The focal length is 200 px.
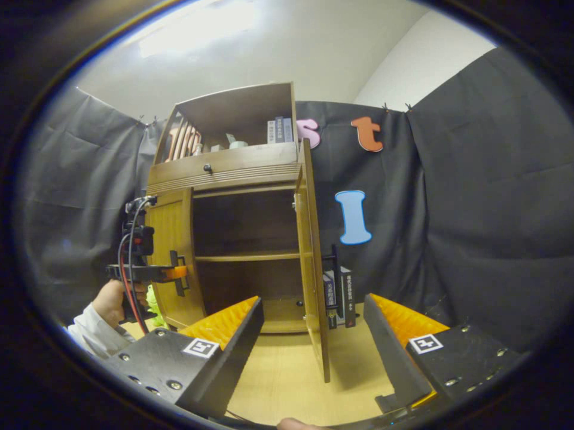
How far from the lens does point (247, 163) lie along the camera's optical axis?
0.581ft

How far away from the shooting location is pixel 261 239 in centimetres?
25.7

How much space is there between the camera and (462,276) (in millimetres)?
173

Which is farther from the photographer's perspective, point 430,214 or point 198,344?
point 430,214

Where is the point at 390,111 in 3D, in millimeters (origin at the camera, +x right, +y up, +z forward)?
(226, 274, 330)

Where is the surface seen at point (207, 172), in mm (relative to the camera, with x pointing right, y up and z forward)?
(-81, 49, 179)

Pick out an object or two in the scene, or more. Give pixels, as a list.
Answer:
- light wooden floor [286,382]
- big wooden shoe cabinet [226,239]

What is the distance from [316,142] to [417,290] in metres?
0.339

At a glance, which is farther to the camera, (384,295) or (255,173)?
(384,295)

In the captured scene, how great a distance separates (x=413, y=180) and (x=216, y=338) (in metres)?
0.357

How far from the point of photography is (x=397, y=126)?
0.311 m

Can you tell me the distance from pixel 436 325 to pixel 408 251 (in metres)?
0.215

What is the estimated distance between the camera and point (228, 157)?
0.180 meters

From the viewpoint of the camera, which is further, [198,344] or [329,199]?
[329,199]

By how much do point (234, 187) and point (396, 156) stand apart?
29.0 centimetres

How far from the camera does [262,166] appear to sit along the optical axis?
17.5 cm

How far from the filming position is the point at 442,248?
0.720 ft

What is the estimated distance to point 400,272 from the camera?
0.249 m
